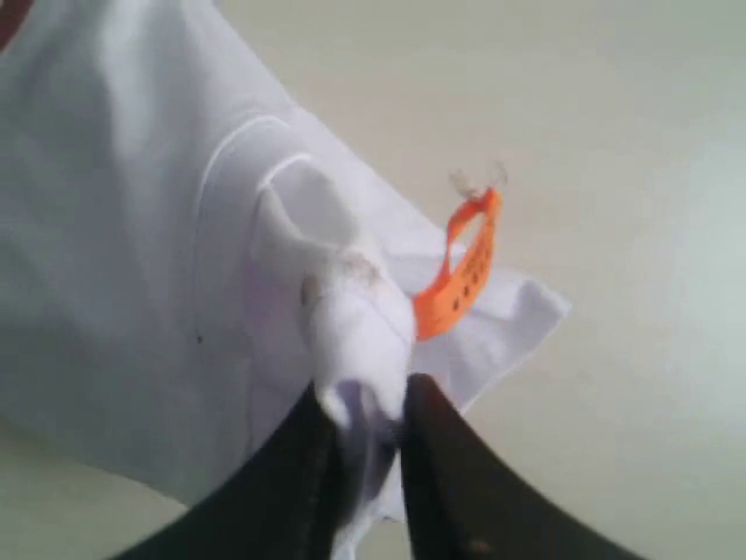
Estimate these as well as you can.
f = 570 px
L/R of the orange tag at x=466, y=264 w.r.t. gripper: right
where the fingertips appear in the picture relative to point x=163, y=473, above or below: above
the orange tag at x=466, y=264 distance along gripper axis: 8.1 in
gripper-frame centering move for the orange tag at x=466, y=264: right: 2.3 in, then down: 1.8 in
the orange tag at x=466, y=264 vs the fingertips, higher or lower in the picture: higher
